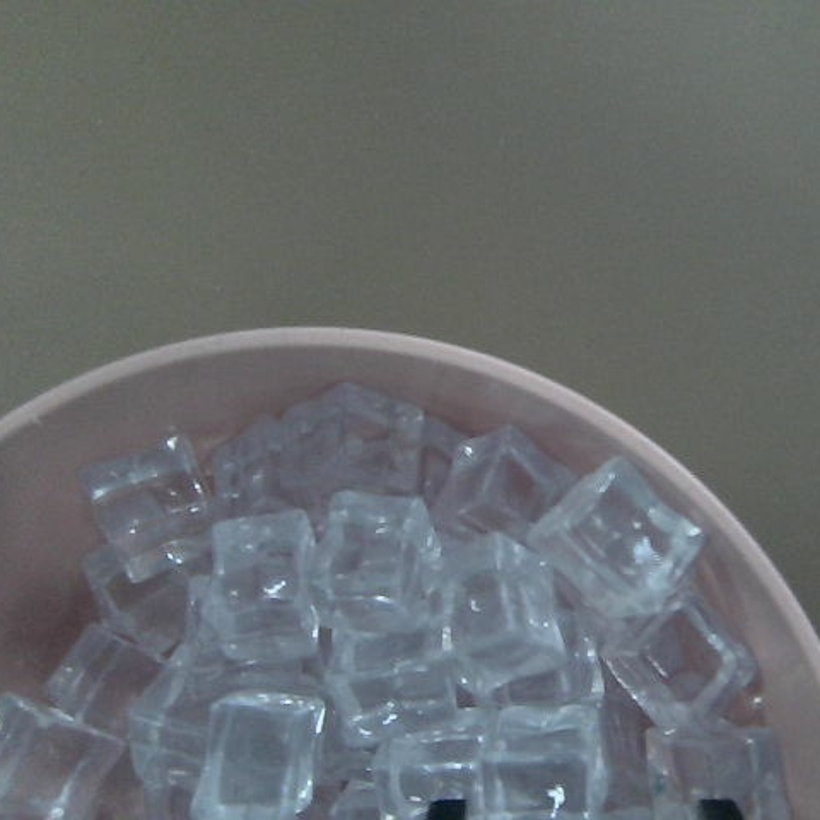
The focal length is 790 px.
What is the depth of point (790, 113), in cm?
24.7
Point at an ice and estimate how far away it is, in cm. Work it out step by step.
Position in the image: (265, 733)
Edge pixels: (208, 751), (315, 767)
Size in pixels = sqrt((315 - 208)^2 + (767 - 751)^2) = 108 px
Actual size ≈ 2.2 cm
Depth = focal length * actual size / size in pixels = 790 * 2.2 / 108 = 16.1 cm
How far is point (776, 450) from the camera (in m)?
0.241
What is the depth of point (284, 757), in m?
0.165
